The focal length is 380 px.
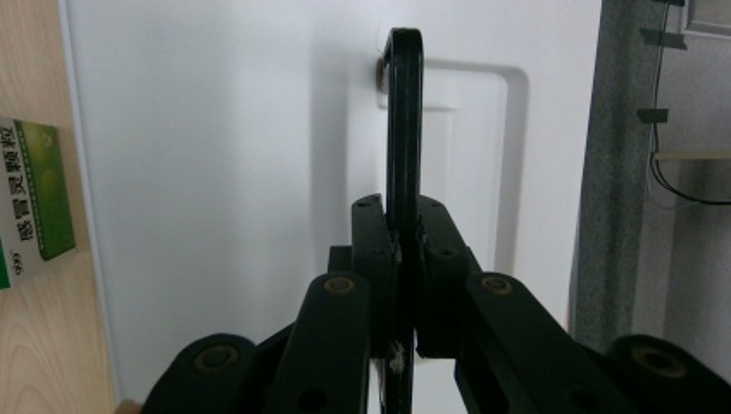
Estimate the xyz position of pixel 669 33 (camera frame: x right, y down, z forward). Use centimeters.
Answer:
(102.5, -58.1, 125.1)

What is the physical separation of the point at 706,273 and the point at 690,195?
33.2 centimetres

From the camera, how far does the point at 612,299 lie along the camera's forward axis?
1.30 meters

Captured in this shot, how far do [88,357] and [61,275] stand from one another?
0.06 meters

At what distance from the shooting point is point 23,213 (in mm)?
198

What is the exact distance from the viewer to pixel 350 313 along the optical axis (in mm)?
64

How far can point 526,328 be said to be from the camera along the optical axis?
0.200 feet

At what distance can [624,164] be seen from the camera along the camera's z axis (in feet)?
4.09

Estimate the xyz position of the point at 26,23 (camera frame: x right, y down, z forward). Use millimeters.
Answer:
(-210, -114, 232)

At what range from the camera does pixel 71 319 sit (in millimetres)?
257

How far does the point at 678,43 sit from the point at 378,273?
5.553 feet

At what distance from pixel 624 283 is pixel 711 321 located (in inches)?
19.14

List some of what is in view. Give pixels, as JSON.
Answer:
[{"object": "lid", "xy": [214, 173]}]

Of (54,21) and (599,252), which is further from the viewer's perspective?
(599,252)

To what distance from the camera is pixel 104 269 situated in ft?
0.64

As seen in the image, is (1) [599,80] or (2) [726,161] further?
(2) [726,161]

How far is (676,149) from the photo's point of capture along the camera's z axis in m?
1.31

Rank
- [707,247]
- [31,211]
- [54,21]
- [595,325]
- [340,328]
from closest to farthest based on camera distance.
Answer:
1. [340,328]
2. [31,211]
3. [54,21]
4. [595,325]
5. [707,247]
